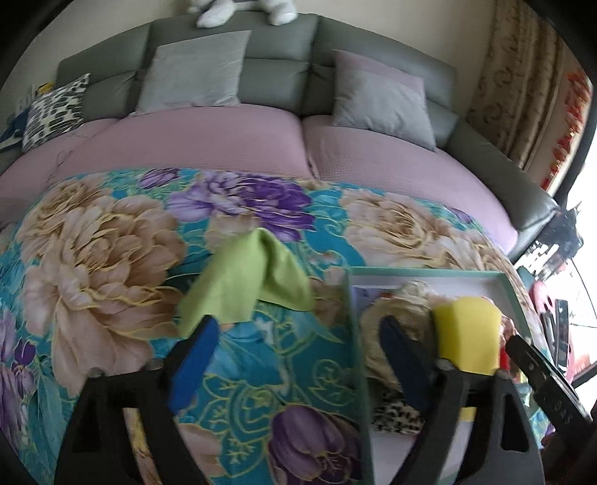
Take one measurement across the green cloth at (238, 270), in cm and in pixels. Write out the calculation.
Actual size ≈ 7.4 cm
Opposite edges: (231, 237), (249, 321)
Size in pixels = √((249 − 231)² + (321 − 237)²) = 86 px
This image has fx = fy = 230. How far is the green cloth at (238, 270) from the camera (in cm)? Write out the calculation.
Depth = focal length × actual size ÷ size in pixels = 230 × 7.4 ÷ 86 = 19.8 cm
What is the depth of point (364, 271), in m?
0.22
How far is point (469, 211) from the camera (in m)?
0.46
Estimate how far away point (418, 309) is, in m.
0.17
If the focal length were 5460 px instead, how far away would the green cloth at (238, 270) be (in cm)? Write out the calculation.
Depth = focal length × actual size ÷ size in pixels = 5460 × 7.4 ÷ 86 = 469.8 cm
